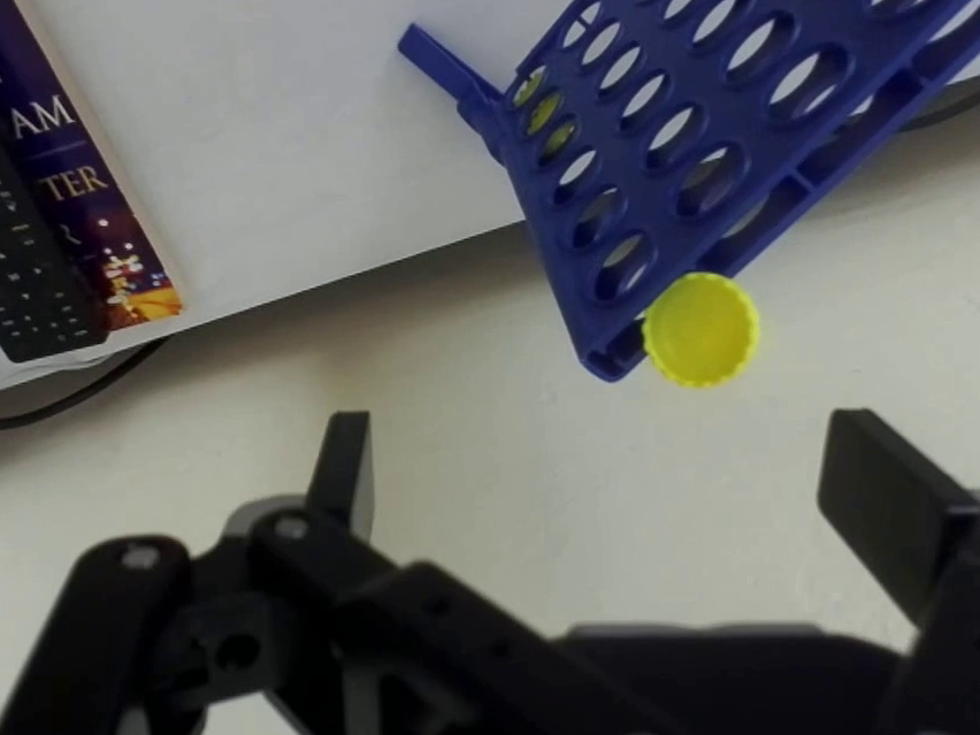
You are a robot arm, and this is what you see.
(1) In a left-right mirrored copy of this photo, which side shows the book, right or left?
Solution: Right
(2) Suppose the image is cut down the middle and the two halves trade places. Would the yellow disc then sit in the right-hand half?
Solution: No
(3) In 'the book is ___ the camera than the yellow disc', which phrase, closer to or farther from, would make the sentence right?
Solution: Farther from
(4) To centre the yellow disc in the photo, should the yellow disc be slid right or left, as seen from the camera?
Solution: Left
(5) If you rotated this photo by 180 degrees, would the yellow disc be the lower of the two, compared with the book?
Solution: No
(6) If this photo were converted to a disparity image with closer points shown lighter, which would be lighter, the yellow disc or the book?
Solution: The yellow disc
